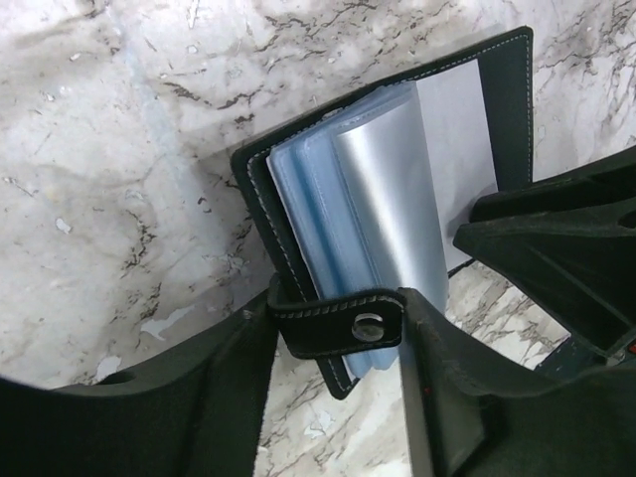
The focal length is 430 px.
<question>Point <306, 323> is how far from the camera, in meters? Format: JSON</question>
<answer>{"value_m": 0.133}</answer>
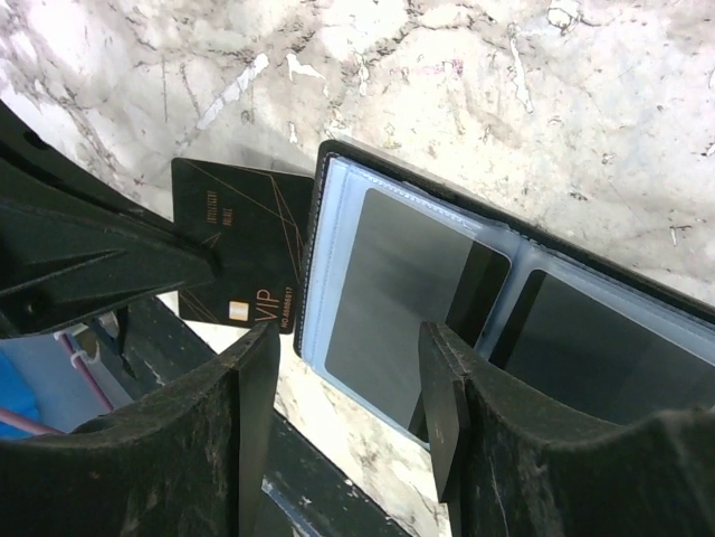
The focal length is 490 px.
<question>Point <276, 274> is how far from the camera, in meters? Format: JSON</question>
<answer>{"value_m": 0.212}</answer>
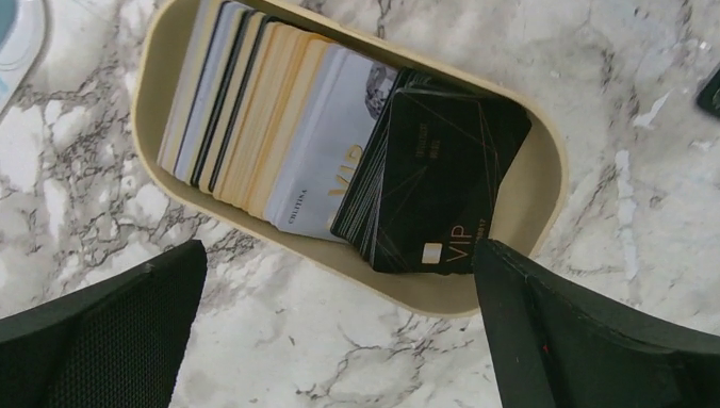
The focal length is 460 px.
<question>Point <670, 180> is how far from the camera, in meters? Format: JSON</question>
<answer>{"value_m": 0.205}</answer>
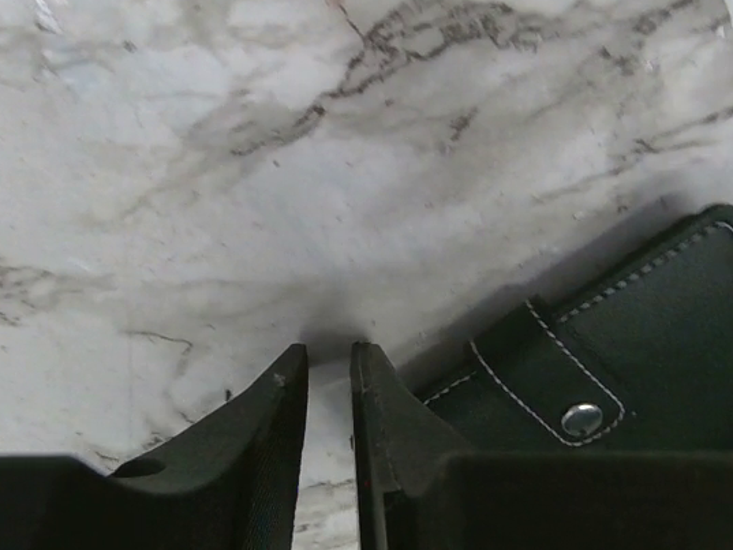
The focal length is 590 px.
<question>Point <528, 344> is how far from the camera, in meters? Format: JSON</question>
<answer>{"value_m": 0.134}</answer>
